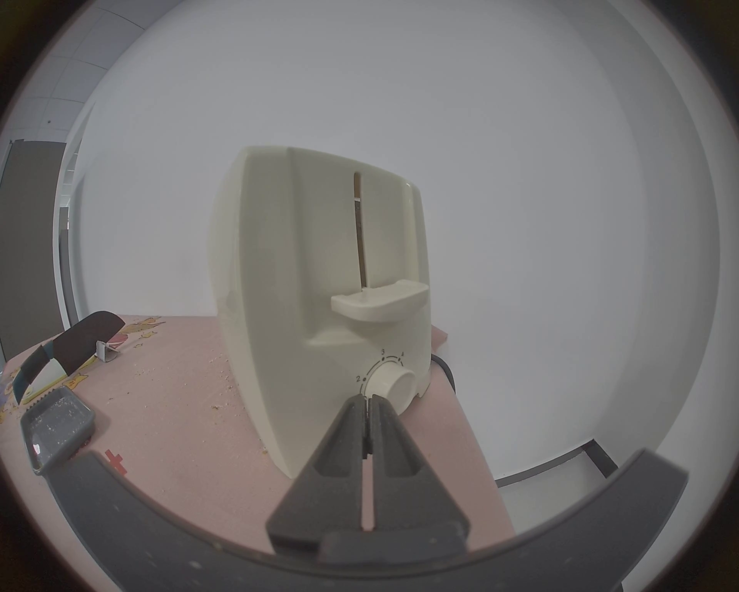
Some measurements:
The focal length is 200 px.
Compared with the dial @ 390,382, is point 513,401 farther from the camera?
Yes
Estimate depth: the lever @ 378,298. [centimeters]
8.2 cm
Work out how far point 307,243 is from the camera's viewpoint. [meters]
0.077 m
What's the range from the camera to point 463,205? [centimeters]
31.3 cm
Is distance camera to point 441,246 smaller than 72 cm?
Yes
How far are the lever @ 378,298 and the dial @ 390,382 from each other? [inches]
1.7 in
